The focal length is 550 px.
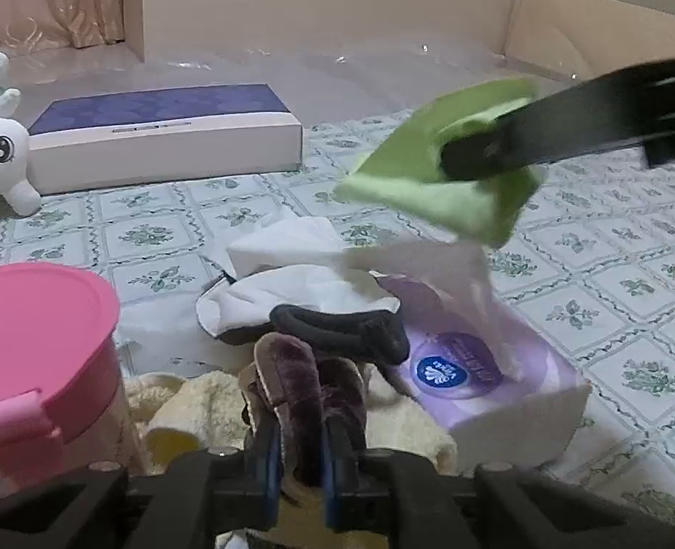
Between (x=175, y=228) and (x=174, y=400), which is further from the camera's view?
(x=175, y=228)

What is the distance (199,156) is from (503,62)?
1364mm

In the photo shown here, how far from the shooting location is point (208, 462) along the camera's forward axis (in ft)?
0.305

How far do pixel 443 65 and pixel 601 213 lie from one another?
0.860 metres

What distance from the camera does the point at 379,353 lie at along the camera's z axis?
0.801ft

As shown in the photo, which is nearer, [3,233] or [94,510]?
[94,510]

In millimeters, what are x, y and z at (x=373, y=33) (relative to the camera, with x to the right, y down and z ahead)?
(117, -745, 1554)

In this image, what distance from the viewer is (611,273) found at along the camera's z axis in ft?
1.592

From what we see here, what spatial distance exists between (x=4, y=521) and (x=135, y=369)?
0.967 ft

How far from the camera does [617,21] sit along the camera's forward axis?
1.349 metres

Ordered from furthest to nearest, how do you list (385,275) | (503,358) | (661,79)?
(385,275) > (503,358) > (661,79)

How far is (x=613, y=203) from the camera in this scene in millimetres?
652

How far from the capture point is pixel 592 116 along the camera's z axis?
5.62 inches

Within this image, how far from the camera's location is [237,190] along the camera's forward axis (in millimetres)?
595

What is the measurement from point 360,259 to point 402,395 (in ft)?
0.308

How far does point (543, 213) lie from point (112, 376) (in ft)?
1.731

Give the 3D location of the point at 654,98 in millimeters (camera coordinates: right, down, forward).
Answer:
(89, -49, 127)

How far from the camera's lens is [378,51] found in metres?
1.447

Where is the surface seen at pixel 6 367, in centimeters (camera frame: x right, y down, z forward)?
(-10.6, 2.9, 14.9)

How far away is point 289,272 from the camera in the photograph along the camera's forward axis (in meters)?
0.299

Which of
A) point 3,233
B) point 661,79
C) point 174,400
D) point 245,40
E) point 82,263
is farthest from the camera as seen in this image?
point 245,40

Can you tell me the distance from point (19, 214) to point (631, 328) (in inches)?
24.64

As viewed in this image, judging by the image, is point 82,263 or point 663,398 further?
point 82,263
